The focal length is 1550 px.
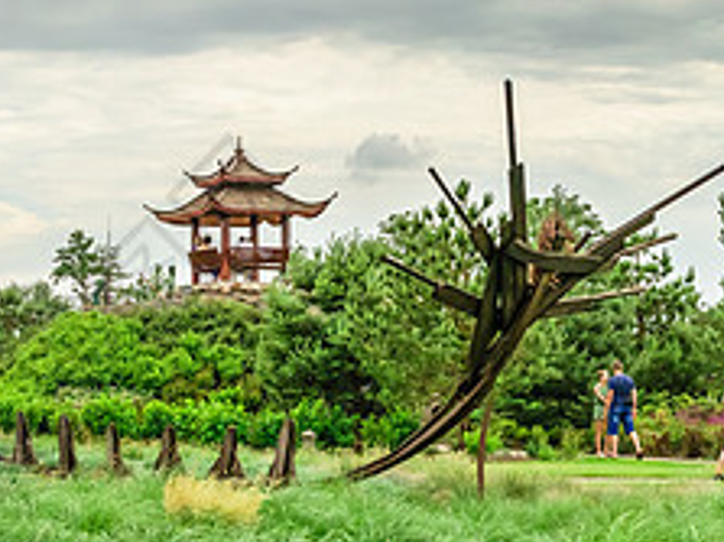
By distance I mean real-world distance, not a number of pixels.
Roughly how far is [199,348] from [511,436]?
489 inches

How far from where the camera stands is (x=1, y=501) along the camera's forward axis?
10969 mm

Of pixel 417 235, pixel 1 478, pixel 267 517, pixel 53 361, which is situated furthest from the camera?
pixel 53 361

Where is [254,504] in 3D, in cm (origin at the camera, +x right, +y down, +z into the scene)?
(-69, 150, 996)

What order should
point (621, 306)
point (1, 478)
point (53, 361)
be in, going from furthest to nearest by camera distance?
point (53, 361), point (621, 306), point (1, 478)

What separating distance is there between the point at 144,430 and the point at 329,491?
1668 cm

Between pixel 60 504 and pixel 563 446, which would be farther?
pixel 563 446

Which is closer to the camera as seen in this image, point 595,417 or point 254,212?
point 595,417

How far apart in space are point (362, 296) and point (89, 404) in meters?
6.40

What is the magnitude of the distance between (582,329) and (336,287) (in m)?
4.51

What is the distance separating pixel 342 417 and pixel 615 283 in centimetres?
698

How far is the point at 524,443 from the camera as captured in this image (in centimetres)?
2644

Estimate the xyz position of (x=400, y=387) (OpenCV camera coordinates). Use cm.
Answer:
(60, 190, 2557)

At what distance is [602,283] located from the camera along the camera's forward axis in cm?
3049

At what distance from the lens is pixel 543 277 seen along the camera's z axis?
11.2m

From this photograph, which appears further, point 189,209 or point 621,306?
point 189,209

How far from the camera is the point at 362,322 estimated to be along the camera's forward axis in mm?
26401

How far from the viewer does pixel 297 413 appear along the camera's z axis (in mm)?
26860

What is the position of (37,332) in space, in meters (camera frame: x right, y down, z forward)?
(-9.02, 1.71, 42.56)

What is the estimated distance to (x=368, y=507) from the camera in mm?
10617

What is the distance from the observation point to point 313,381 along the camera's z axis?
28294 millimetres

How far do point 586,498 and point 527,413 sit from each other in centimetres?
1538

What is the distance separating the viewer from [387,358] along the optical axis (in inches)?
1002
